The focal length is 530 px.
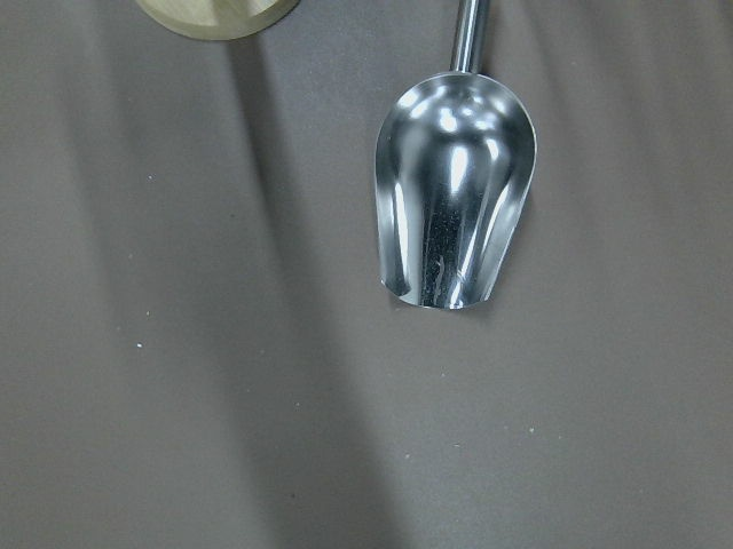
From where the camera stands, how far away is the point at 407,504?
357 mm

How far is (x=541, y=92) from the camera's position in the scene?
353 mm

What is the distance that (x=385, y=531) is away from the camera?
358mm

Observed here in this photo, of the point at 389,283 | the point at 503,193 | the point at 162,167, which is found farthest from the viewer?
the point at 162,167

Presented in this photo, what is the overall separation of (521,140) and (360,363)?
0.177m

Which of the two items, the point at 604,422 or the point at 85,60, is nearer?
the point at 604,422

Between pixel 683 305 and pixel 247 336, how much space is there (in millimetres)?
290

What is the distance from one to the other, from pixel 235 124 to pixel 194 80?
0.043 m

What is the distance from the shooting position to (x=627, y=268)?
0.348 m

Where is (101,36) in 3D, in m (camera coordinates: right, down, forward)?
(-0.190, -0.169, 0.376)

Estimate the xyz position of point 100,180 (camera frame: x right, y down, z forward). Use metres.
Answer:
(-0.190, -0.066, 0.375)

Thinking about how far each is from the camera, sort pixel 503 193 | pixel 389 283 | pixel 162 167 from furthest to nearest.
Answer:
pixel 162 167
pixel 389 283
pixel 503 193

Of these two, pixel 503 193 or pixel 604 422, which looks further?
pixel 604 422

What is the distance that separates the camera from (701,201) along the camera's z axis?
34.4 cm

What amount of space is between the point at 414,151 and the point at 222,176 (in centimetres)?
13.7

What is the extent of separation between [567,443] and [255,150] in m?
0.288

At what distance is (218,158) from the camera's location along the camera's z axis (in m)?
0.369

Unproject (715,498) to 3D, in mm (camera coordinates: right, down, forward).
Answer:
(226, 147, 342)

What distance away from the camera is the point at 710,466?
1.125 ft

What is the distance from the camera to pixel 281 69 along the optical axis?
366 mm

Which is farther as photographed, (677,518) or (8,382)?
(8,382)

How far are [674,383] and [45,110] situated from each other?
47.2 cm

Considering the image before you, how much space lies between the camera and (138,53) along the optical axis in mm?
374
